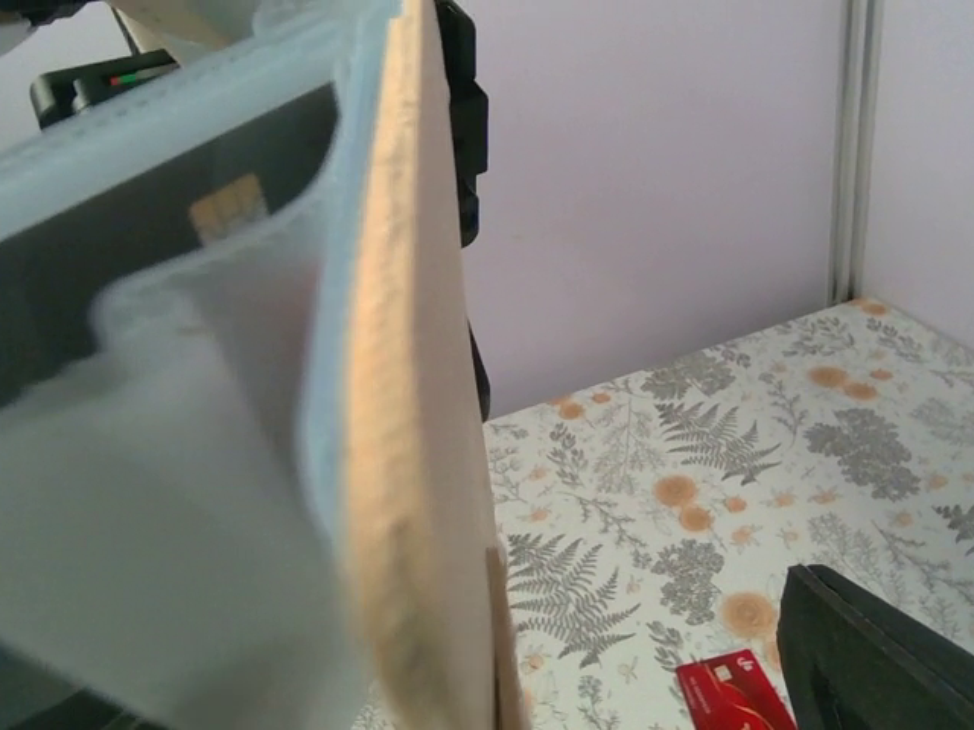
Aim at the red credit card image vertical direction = down
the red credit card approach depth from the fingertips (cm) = 23.8
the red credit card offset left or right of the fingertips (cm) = 12.4 right
